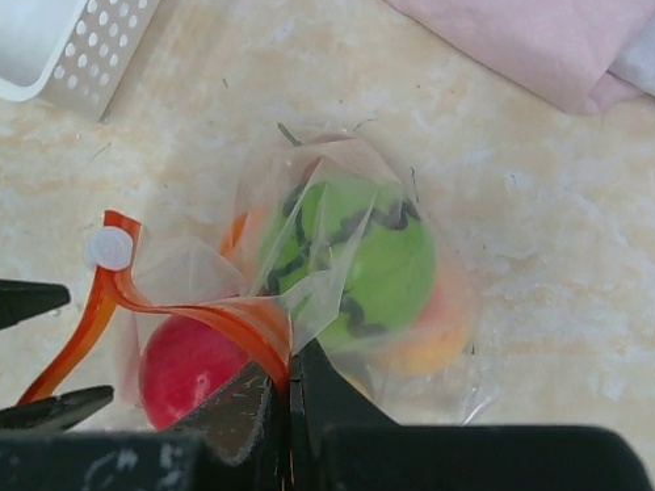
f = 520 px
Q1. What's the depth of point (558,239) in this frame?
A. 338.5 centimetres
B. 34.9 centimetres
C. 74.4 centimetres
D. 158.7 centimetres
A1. B

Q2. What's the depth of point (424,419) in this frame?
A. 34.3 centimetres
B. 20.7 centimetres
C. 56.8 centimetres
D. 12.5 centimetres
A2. A

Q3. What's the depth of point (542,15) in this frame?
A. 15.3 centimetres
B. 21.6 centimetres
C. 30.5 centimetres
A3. C

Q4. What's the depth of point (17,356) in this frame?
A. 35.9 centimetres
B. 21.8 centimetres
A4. A

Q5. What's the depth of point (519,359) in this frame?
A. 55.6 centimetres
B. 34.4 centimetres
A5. B

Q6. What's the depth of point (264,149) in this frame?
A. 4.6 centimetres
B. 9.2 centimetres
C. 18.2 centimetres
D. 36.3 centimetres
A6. D

